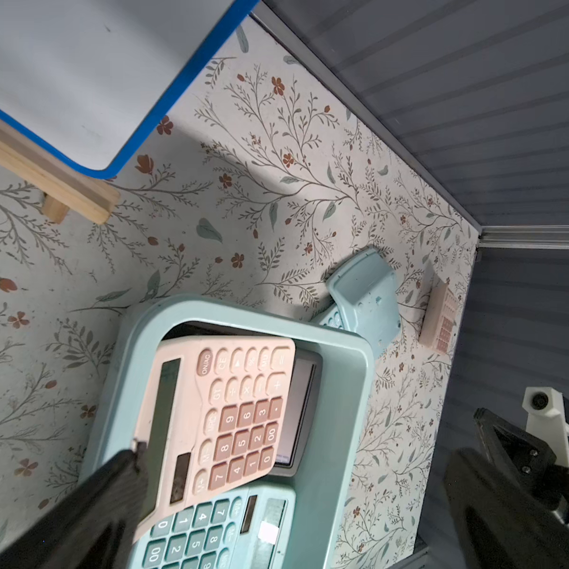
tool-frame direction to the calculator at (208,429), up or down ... down
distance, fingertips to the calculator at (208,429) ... 6.1 inches
